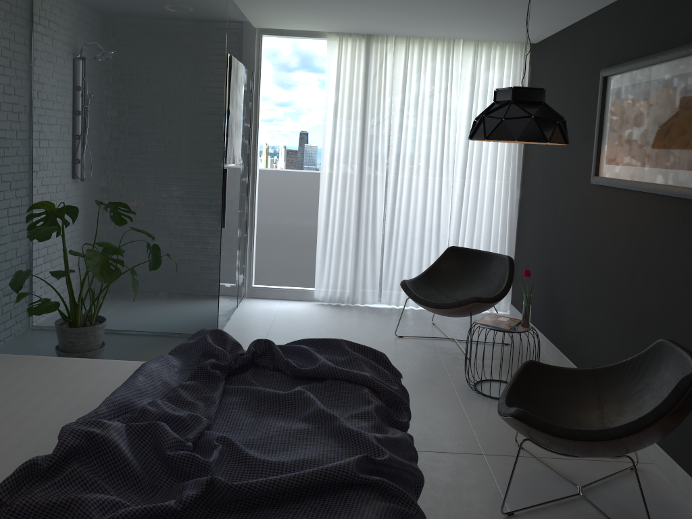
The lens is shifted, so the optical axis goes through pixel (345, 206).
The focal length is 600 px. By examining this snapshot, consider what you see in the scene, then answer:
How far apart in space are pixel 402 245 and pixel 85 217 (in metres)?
2.71

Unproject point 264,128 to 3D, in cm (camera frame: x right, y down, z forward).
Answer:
(-76, -73, 557)

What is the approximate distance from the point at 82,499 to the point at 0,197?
122 inches

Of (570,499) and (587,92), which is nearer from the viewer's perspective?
(570,499)

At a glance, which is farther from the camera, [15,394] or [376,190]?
[376,190]

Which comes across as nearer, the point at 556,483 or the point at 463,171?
the point at 556,483

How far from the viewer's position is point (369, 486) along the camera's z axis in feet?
5.63

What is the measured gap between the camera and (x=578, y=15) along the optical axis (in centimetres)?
415

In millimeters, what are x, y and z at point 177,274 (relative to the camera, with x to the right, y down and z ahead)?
(-1251, 503, 4428)

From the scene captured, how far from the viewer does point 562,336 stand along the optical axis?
4287 mm

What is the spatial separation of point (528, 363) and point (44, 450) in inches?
85.4

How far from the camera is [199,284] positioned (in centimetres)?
444

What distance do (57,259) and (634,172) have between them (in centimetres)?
395

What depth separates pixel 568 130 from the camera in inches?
173

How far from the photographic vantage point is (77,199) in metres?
4.37

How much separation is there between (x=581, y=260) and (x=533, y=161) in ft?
4.48

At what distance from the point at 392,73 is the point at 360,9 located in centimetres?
113

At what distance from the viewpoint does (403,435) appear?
2.09m

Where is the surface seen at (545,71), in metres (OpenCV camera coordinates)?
(1.66, -1.13, 4.99)

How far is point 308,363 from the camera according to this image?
8.02ft

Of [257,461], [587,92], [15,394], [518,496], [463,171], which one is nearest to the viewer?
[257,461]

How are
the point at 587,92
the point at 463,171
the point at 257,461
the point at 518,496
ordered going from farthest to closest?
the point at 463,171 → the point at 587,92 → the point at 518,496 → the point at 257,461

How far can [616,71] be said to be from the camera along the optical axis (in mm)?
3564
